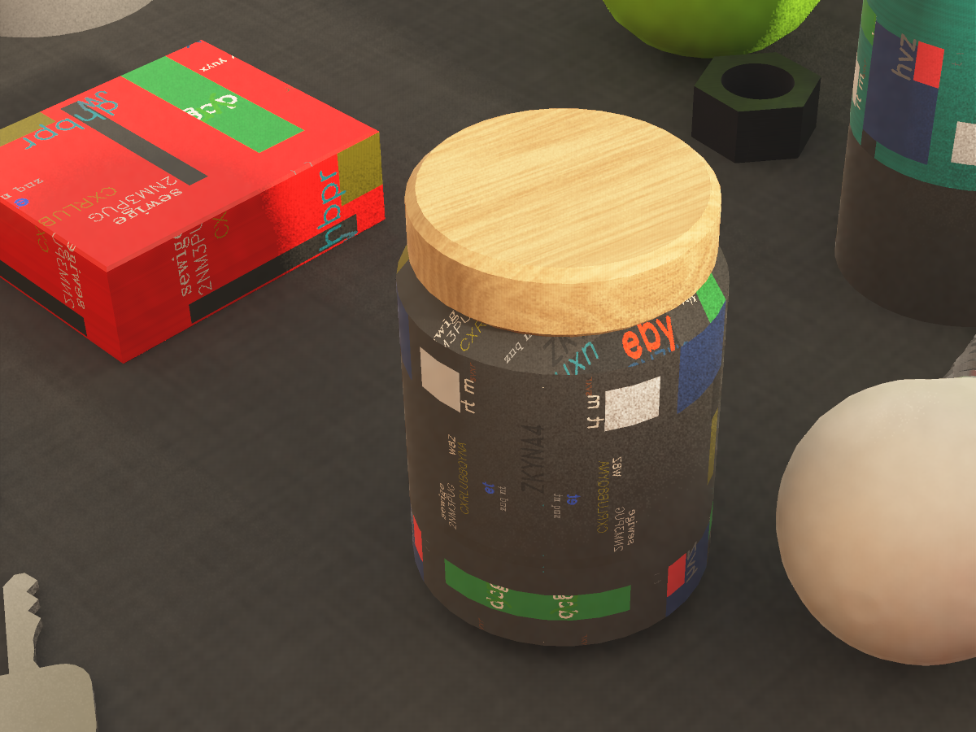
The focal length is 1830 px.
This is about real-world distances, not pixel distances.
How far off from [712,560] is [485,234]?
10.7 centimetres

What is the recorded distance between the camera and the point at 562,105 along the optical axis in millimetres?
548

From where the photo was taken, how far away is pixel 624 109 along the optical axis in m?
0.545

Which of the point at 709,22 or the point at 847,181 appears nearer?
the point at 847,181

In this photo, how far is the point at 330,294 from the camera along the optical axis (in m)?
0.474

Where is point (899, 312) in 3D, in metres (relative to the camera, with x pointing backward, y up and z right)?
(-0.461, 0.013, 0.104)

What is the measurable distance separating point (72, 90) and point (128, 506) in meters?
0.195

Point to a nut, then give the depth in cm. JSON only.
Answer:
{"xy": [755, 106], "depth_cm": 51.1}

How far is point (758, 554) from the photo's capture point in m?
0.395

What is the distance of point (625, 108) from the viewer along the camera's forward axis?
545 mm

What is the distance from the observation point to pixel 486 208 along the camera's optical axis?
1.083 feet

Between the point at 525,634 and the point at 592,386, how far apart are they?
65 mm

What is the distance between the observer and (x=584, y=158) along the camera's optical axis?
0.343 m

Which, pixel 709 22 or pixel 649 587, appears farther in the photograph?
pixel 709 22

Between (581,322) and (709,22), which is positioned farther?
(709,22)

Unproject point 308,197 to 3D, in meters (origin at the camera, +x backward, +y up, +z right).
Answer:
(-0.474, 0.044, -0.046)

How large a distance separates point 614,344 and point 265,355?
150 millimetres

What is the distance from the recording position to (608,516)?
0.346m
